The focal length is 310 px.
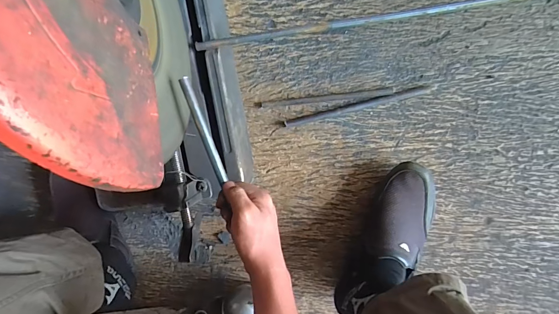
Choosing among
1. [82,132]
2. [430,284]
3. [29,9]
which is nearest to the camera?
[29,9]

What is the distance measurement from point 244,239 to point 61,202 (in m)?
0.412

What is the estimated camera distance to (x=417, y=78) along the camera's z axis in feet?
1.718

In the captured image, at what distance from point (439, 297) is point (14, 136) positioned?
0.415 metres

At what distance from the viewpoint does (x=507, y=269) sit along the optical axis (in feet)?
1.759

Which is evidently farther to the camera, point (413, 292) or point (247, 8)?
point (247, 8)

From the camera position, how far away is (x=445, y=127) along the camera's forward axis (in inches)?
20.73

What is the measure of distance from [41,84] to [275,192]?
42.8cm

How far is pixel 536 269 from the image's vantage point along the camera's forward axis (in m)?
0.529

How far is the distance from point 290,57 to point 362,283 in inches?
15.05

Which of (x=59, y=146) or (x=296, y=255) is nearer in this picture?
(x=59, y=146)

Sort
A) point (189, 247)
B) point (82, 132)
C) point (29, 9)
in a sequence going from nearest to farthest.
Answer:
point (29, 9), point (82, 132), point (189, 247)

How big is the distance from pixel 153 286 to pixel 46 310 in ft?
0.725

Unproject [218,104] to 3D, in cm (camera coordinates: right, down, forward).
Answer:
(-9.4, -8.2, 49.0)

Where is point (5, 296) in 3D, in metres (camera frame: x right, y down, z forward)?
(-0.296, 0.151, 0.340)

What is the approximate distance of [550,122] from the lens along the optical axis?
511mm

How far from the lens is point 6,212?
61.5 centimetres

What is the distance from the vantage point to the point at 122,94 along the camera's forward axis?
232 millimetres

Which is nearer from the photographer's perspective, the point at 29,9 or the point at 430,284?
the point at 29,9

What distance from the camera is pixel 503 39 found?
1.651 feet

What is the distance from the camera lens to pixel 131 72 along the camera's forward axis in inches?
9.63

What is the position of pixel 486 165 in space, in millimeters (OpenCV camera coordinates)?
(350, 15, 523)

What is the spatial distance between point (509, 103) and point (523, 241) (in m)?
0.234
